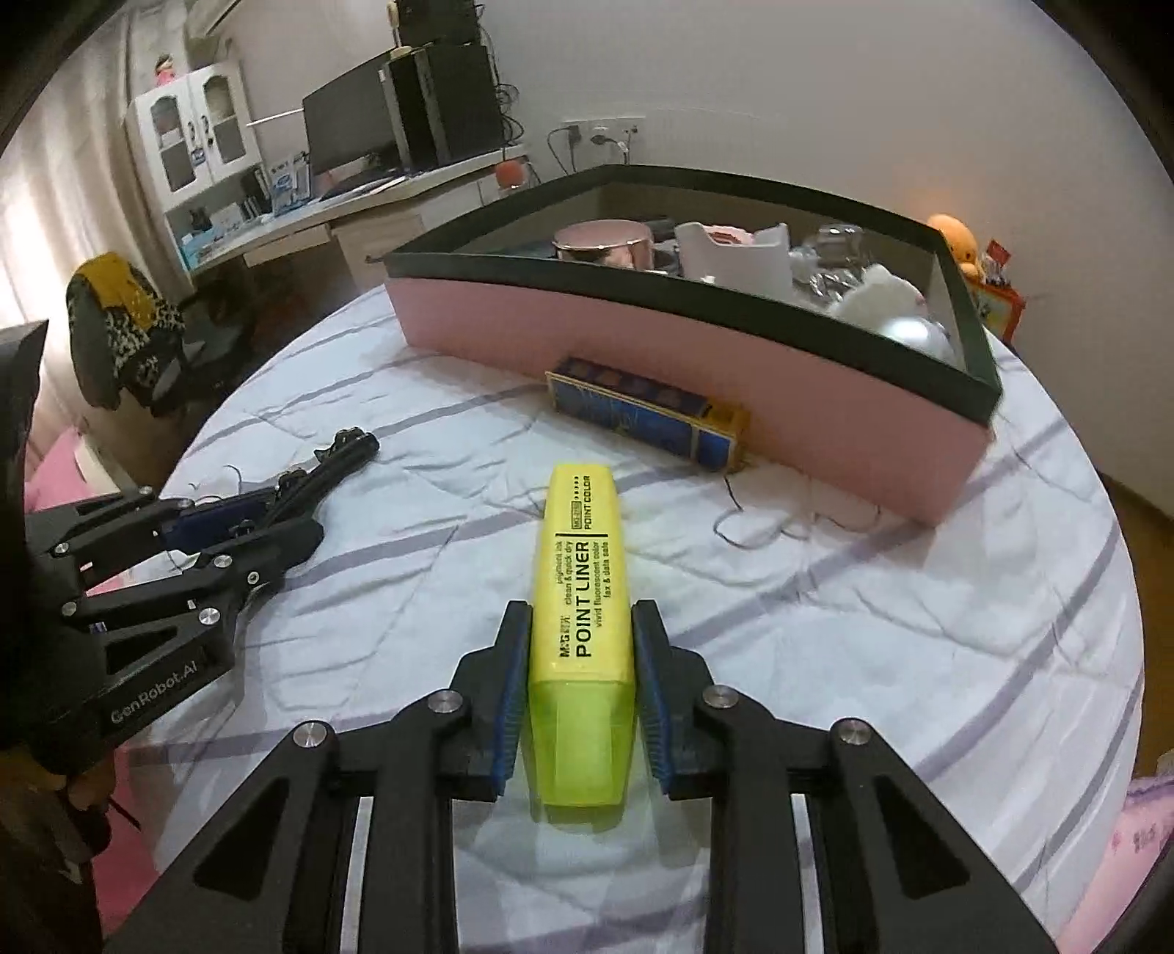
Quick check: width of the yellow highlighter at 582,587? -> Roughly 25 mm.
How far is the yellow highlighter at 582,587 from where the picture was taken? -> Roughly 116 mm.
